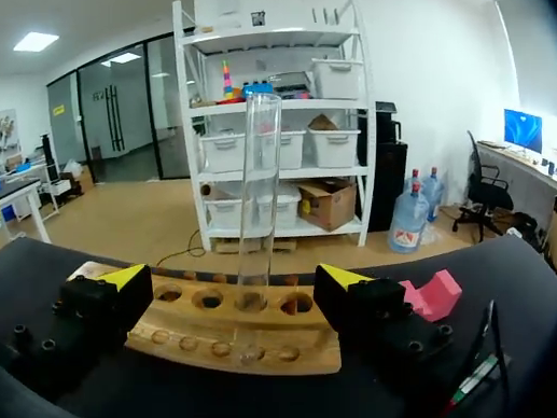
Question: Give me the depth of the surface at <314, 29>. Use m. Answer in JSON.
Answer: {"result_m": 1.035}

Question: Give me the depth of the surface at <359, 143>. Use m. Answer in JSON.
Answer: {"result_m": 1.588}

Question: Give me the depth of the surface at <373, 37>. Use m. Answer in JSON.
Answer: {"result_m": 1.381}

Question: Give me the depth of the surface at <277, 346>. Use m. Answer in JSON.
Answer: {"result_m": 0.174}

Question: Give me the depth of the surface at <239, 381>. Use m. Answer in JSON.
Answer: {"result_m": 0.152}

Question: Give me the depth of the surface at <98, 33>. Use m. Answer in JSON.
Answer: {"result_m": 1.951}

